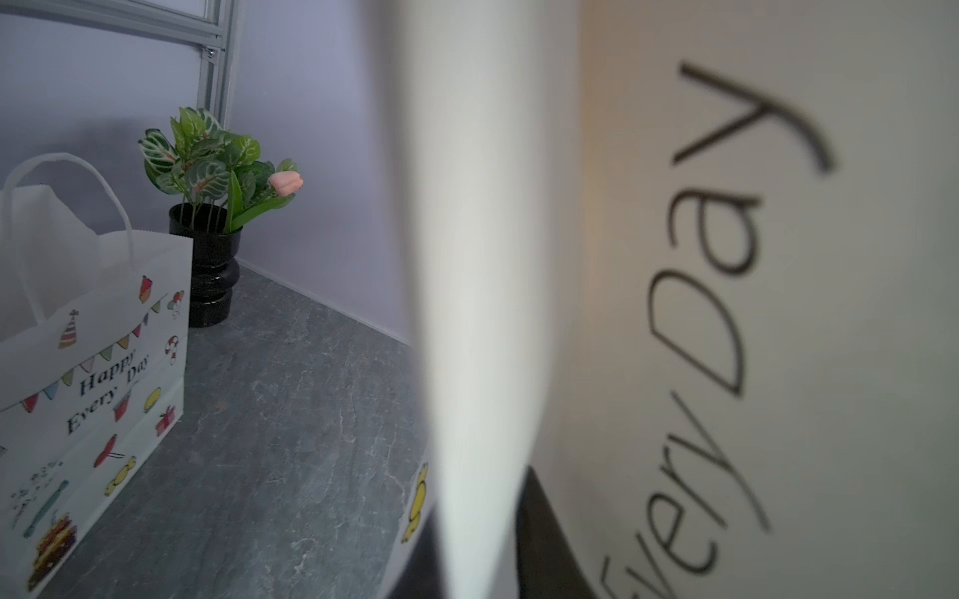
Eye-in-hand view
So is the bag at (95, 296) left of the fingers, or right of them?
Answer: left
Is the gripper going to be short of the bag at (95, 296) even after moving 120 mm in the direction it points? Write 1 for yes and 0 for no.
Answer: 1
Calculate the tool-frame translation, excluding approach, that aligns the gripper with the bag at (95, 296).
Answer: 308 mm left, 32 mm down
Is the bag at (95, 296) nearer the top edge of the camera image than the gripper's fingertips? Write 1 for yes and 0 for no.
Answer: 1
